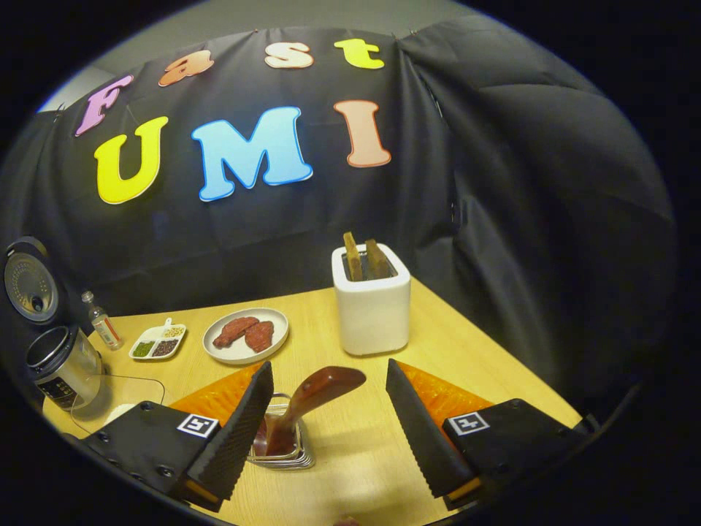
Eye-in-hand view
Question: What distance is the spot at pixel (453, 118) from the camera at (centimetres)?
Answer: Approximately 65.2 cm.

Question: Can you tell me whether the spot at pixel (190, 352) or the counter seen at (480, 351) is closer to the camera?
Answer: The counter seen at (480, 351).

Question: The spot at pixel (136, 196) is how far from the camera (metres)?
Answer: Approximately 0.496 m.

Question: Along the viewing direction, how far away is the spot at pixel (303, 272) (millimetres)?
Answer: Approximately 737 mm.

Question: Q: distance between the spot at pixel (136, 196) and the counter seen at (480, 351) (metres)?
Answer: Approximately 1.036 m.

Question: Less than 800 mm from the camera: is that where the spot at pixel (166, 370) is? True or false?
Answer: True.

